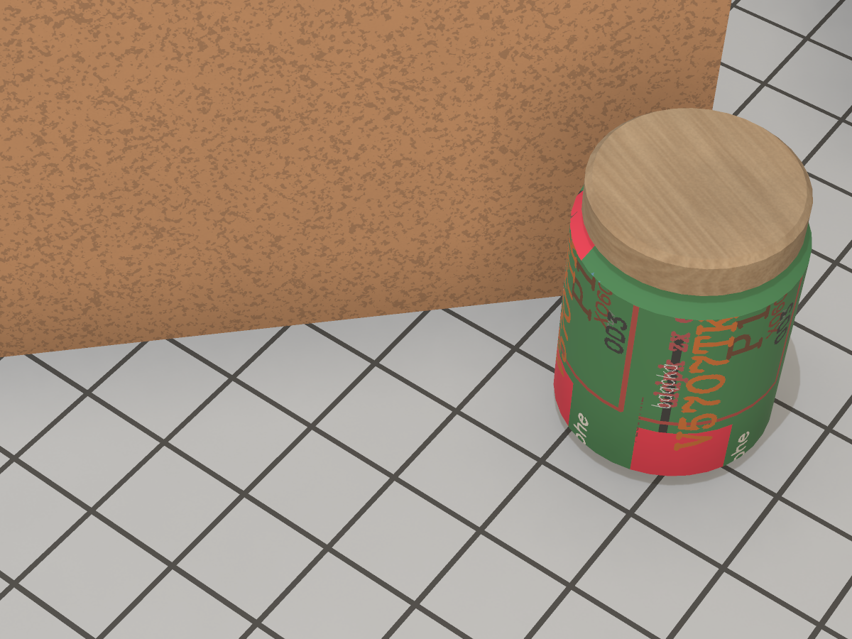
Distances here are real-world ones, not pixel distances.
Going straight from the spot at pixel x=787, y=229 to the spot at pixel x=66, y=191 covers 21.4 centimetres.
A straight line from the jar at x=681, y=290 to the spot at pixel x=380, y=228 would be 11.8 centimetres long.
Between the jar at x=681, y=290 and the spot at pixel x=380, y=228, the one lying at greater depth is the spot at pixel x=380, y=228.
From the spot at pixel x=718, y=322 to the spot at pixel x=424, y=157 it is 11.0 centimetres.
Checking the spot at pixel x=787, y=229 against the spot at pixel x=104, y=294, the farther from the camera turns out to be the spot at pixel x=104, y=294.
